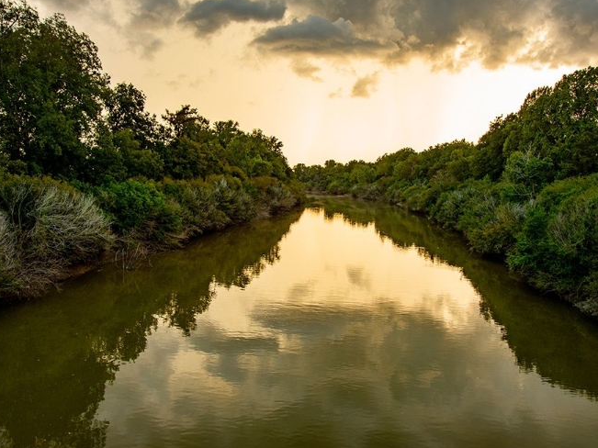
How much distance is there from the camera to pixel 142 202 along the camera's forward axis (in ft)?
75.5

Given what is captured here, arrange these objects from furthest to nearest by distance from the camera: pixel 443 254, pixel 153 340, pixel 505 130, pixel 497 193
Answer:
pixel 505 130 > pixel 497 193 > pixel 443 254 > pixel 153 340

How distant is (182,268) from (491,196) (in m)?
23.1

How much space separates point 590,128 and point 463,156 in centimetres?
3141

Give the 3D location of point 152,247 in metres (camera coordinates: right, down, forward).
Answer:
(-8.49, 1.36, 24.66)

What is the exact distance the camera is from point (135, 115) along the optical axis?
116 ft

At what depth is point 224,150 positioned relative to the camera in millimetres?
50329

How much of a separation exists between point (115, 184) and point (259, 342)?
15.3m

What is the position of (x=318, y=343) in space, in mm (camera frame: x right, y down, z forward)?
(573, 3554, 12518)

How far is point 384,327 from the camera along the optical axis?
45.8ft

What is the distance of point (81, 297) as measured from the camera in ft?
53.3

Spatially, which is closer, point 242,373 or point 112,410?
point 112,410

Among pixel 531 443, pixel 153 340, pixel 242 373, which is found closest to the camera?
pixel 531 443

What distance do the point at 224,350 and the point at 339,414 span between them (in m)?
4.34

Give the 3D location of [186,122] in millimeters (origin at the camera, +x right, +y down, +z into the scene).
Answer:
(-11384, -10313, 43107)

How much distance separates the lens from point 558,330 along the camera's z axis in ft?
45.9

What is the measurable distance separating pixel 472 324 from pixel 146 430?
11087 millimetres

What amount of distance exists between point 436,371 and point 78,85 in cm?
2420

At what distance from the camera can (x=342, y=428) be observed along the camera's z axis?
844cm

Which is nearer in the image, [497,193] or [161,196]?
[161,196]

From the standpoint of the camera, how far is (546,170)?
102ft

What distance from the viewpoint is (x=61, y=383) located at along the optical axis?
9954 mm
